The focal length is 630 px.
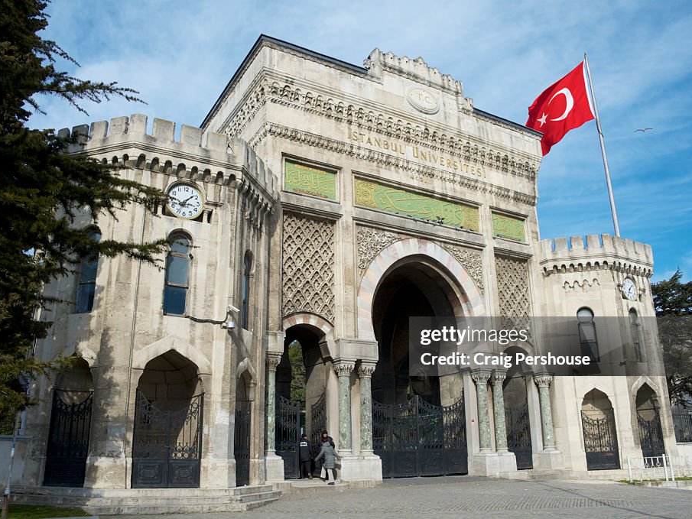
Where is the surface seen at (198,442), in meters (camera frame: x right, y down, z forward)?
(-3.20, 3.97, 13.67)

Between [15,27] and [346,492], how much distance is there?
12.5 metres

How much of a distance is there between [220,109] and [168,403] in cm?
1110

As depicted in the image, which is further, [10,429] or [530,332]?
[530,332]

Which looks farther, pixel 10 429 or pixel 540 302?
pixel 540 302

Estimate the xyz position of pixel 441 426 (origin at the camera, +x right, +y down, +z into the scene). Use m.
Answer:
(3.16, 5.54, 21.01)

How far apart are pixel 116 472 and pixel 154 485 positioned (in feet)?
2.76

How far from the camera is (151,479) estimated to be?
12895 millimetres

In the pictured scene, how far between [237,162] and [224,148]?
49 cm

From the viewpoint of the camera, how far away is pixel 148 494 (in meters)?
12.3

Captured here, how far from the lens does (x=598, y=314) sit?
922 inches

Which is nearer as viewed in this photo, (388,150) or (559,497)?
(559,497)

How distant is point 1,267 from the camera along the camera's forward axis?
27.5 feet

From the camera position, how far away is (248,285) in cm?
1629

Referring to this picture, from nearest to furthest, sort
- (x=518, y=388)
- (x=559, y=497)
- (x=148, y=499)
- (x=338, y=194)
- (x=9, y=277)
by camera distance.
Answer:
1. (x=9, y=277)
2. (x=148, y=499)
3. (x=559, y=497)
4. (x=338, y=194)
5. (x=518, y=388)

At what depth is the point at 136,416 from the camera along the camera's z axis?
43.6 feet

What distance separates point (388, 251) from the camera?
802 inches

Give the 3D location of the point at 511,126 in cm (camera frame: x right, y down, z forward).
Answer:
(650, -522, 2494)

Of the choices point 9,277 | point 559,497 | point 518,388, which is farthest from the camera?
point 518,388

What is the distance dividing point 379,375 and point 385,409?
5.83 metres

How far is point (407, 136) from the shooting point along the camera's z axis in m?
21.9

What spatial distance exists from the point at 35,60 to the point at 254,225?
6.96m

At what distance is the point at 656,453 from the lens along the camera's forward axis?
22.8 metres
